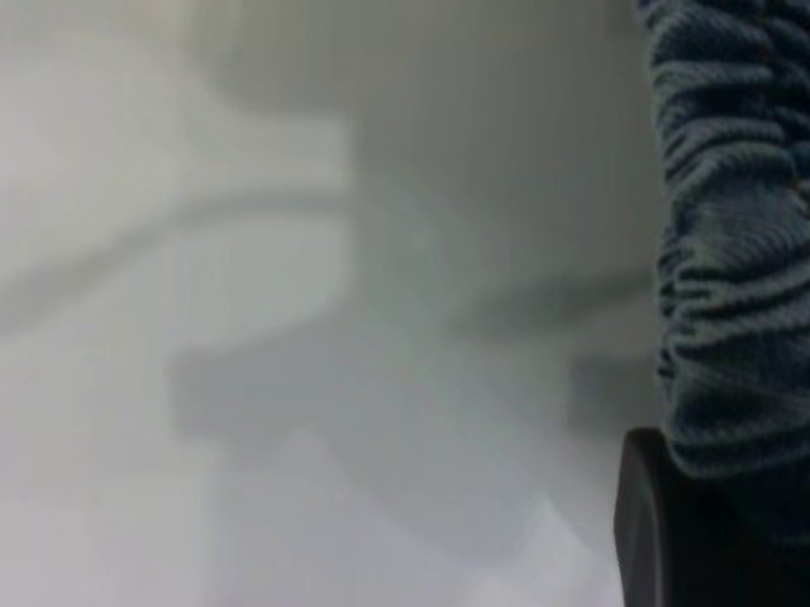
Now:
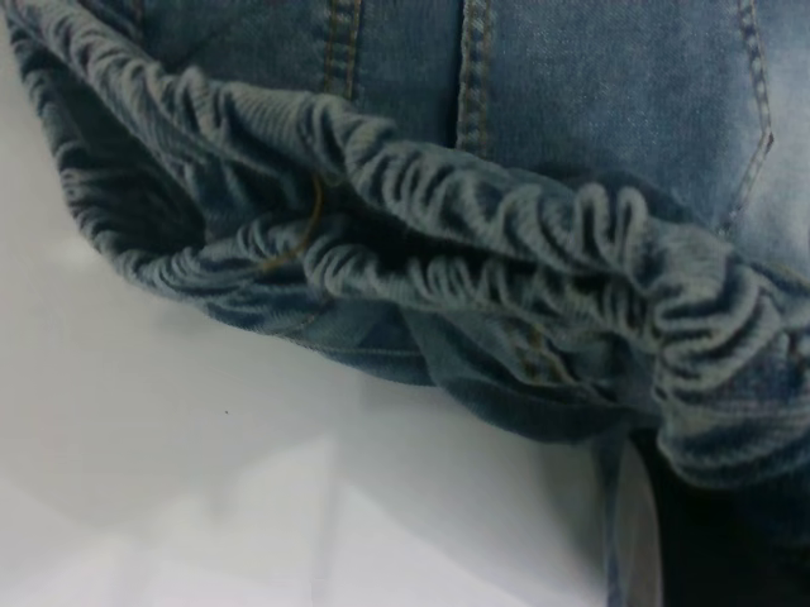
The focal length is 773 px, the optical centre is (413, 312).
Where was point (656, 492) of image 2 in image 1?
on the gripper
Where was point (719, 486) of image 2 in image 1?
on the gripper
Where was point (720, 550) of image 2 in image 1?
on the gripper
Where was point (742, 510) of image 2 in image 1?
on the gripper
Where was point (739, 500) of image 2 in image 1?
on the gripper
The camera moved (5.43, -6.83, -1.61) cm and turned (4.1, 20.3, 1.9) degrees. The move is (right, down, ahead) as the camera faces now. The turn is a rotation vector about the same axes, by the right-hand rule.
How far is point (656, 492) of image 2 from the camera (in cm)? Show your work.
Same point in image 1: it moves with the camera, so can't triangulate
Depth by eye ≈ 10.6 cm
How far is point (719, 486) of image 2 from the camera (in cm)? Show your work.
Same point in image 1: it moves with the camera, so can't triangulate
Depth by eye ≈ 10.2 cm
